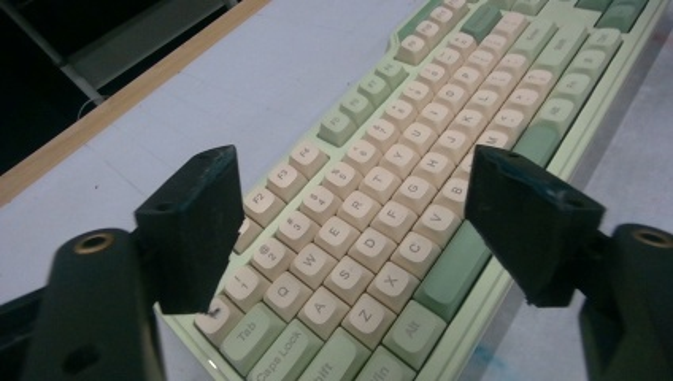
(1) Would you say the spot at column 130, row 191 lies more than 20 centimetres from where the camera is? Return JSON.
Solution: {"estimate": true}
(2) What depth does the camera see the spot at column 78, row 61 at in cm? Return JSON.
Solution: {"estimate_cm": 131.2}
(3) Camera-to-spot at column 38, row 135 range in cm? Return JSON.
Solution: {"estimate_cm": 134.7}
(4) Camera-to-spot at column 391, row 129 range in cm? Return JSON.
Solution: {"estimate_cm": 20.1}
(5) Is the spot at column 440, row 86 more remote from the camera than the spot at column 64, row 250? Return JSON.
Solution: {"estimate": true}
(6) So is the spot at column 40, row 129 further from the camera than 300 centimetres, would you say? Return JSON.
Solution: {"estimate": false}
